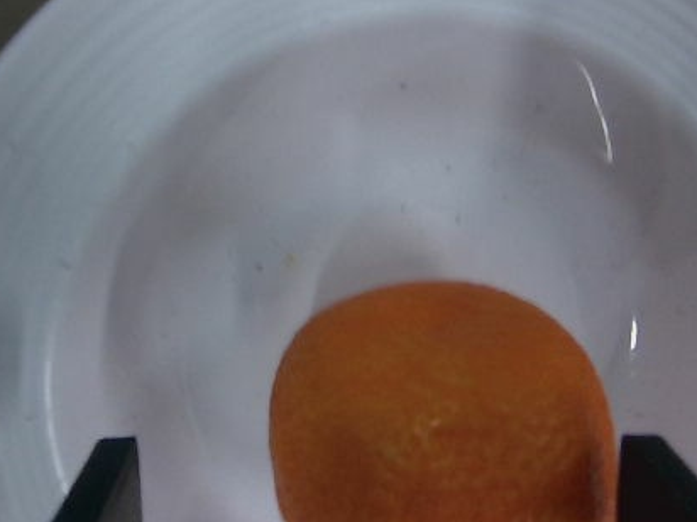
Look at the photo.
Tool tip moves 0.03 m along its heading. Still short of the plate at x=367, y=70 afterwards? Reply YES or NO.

NO

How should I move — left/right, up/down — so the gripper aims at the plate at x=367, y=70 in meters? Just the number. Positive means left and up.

[0.00, 0.08]

